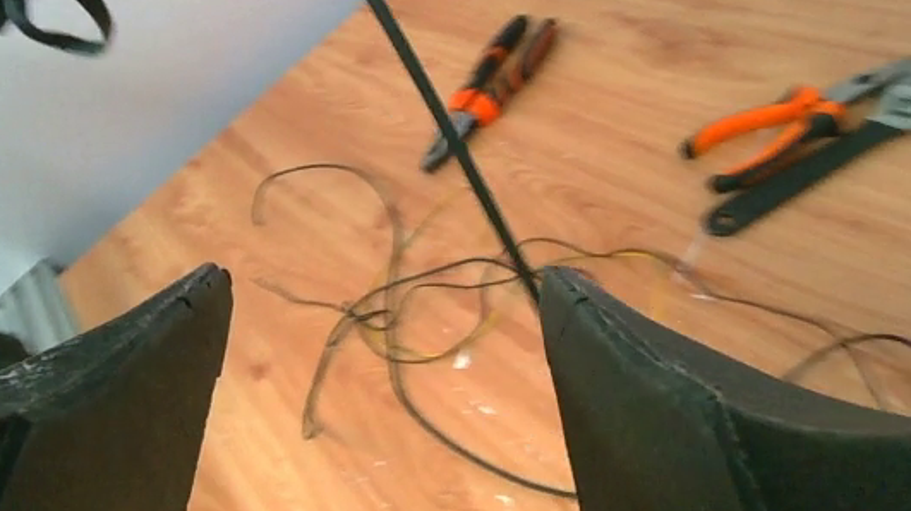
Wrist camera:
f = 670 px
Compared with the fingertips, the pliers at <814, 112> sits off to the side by 11.3 inches to the right.
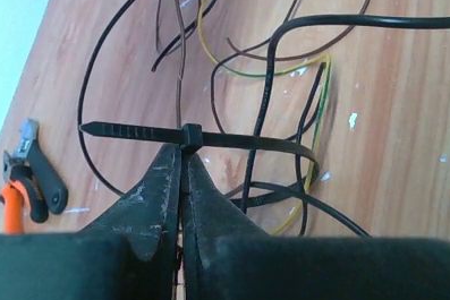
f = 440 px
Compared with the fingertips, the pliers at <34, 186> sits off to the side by 5.6 inches to the left.
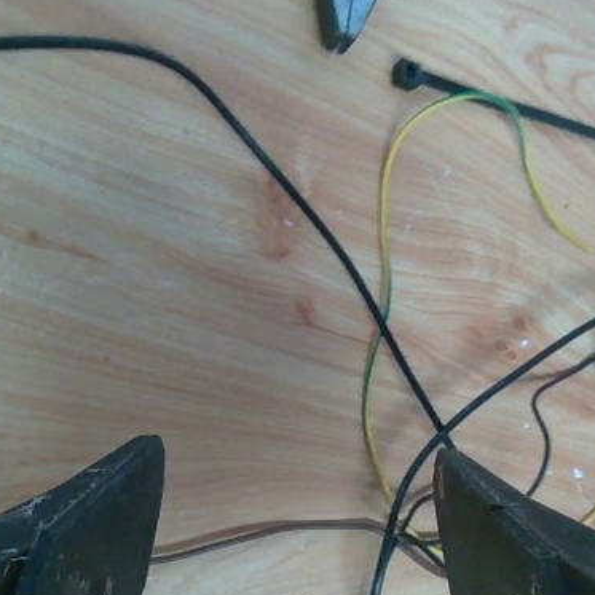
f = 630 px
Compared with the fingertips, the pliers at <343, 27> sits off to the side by 0.4 inches to the right.
